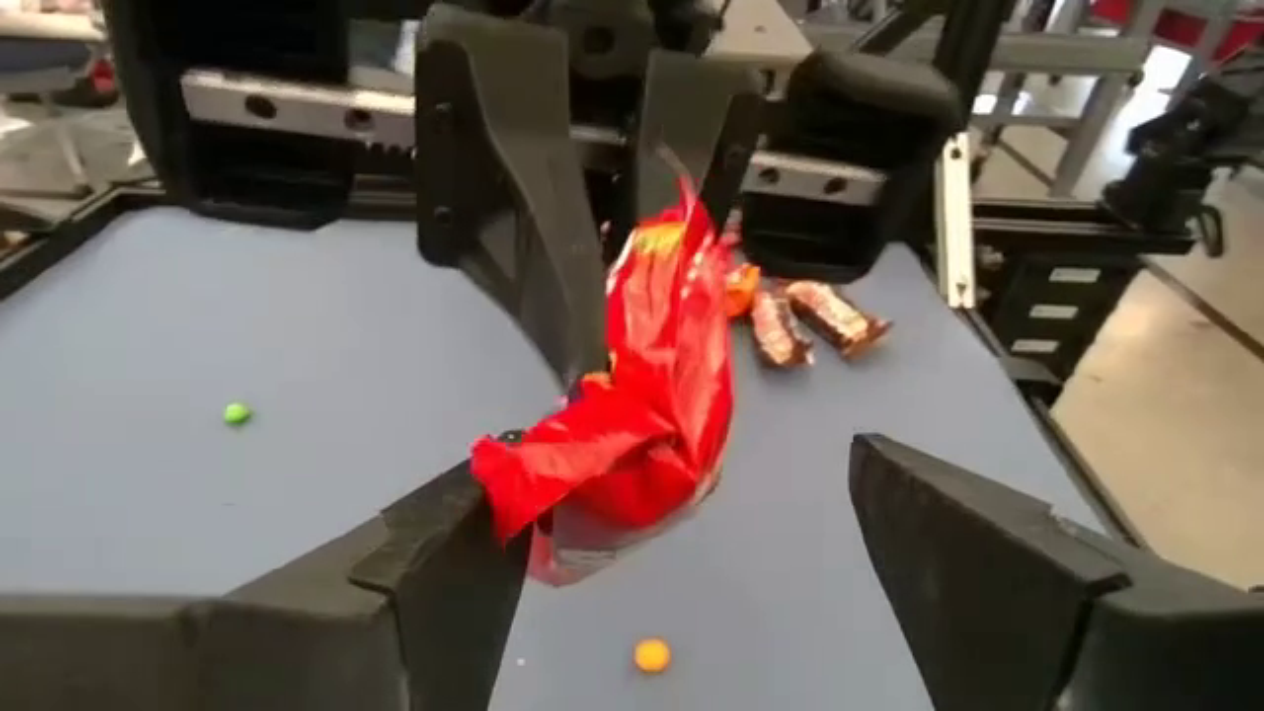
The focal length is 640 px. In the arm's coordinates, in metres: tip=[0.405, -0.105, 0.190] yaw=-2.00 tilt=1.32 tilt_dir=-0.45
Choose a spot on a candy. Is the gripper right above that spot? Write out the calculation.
Candy: at (632, 403)
Where the gripper would land: (696, 473)
Error right in the image ≈ -0.012 m
Error up in the image ≈ -0.009 m, ignoring height (the point only appears above the landing spot because of the viewpoint)
Image right, in the arm's axes = (cos(yaw), sin(yaw)) = (cos(-2.00), sin(-2.00)) = (-0.416, -0.909)
Image up, in the arm's axes = (-sin(yaw), cos(yaw)) = (0.909, -0.416)
Move = error right × image right + error up × image up = -0.012 × (-0.416, -0.909) + (-0.009) × (0.909, -0.416) = (-0.003, 0.015) m
Goal = tip + move = (0.405, -0.105) + (-0.003, 0.015) = (0.402, -0.090) m
Length of the move = √((-0.003)² + 0.015²) = 0.015 m
Lined up (within 0.02 m)? 0.015 < 0.02, so yes
